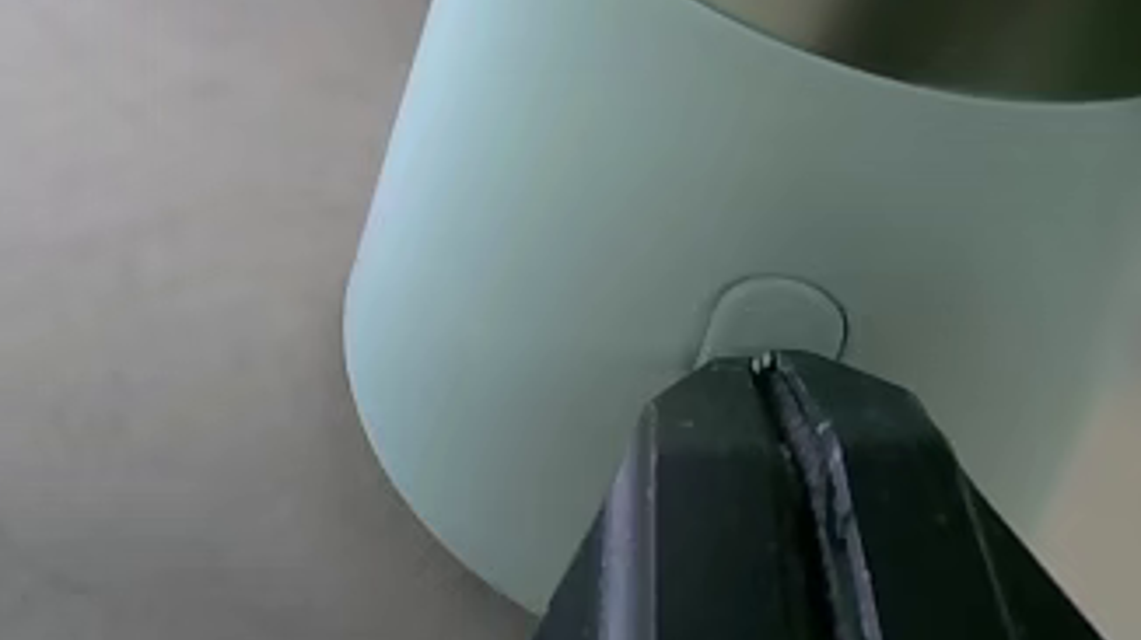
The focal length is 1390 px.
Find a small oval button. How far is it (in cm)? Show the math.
Position in the image: (771, 316)
Opposite edges: (709, 321), (845, 311)
Apparent size = √((845 - 709)² + (321 - 311)²) = 136 px
Real size ≈ 1.0 cm
Distance from the camera = focal length · real size / apparent size = 1390 · 1.0 / 136 = 10.2 cm
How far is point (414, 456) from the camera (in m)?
0.130
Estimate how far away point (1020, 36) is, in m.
0.091
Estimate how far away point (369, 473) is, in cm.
13.8
